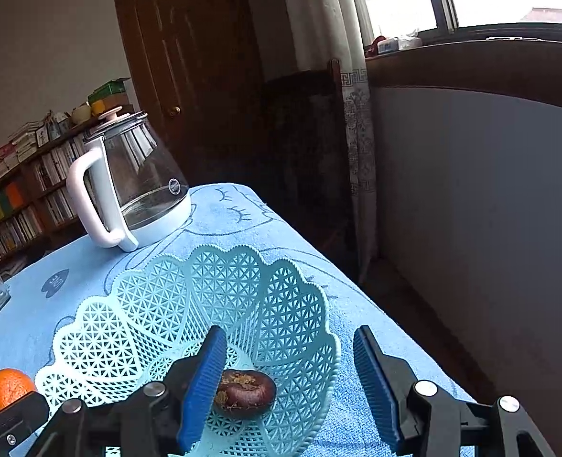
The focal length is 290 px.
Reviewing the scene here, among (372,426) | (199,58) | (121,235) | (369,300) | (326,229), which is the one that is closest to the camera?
(372,426)

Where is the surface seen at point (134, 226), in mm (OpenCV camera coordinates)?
(-210, -6, 384)

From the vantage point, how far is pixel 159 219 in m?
0.401

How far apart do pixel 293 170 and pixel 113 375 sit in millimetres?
1177

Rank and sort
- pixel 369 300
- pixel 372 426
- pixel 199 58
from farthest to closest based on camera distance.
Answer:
pixel 199 58, pixel 369 300, pixel 372 426

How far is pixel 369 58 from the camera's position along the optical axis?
2.756 ft

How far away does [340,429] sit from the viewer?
5.36 inches

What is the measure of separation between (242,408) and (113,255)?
36.0 cm

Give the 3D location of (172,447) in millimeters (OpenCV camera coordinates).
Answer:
(-29, 55, 56)

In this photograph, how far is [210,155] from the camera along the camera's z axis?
1.812 metres

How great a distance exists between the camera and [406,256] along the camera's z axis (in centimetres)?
97.4

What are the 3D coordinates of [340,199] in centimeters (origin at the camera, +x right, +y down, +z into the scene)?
(22.8, -11.6, 112.2)

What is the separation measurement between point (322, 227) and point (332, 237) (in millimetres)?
103

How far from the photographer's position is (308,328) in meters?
0.173

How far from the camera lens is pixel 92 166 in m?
0.322

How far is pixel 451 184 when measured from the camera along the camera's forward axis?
0.655m

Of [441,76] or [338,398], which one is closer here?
[338,398]

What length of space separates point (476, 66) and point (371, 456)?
2.189 ft

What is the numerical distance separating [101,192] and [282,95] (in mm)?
1001

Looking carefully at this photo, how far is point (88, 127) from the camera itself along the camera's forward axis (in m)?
1.403

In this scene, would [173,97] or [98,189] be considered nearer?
[98,189]

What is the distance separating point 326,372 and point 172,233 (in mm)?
342
